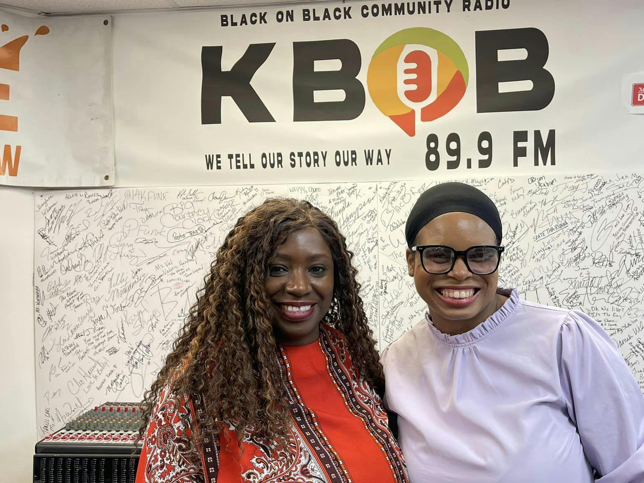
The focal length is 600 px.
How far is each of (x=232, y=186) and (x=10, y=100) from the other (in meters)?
1.14

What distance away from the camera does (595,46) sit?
8.65ft

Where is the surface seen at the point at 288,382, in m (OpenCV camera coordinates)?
(-0.07, 0.32, 1.34)

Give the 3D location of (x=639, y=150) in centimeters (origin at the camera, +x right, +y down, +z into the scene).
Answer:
(143, -41, 261)

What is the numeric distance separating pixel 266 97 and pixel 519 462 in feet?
7.10

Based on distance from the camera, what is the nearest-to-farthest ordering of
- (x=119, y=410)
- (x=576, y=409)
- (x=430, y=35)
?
(x=576, y=409) < (x=119, y=410) < (x=430, y=35)

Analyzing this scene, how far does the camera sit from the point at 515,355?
129cm

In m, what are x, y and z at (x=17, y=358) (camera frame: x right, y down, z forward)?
(-1.48, 0.57, 3.01)

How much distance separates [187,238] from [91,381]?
2.77 feet

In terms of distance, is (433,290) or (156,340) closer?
(433,290)

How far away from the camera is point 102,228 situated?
9.91 ft

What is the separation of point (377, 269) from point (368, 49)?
40.8 inches

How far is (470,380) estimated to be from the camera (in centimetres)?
132

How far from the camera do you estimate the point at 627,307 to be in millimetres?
2587

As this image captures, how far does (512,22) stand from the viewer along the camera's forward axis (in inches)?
106

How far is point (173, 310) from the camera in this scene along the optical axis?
9.72 ft

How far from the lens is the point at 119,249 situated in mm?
3012

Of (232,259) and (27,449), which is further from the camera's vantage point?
(27,449)

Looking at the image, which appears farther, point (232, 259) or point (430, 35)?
point (430, 35)

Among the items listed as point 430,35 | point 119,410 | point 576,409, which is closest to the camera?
point 576,409

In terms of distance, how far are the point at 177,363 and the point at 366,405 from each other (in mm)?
444

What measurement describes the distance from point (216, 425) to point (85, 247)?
6.86 feet

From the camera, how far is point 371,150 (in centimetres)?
282
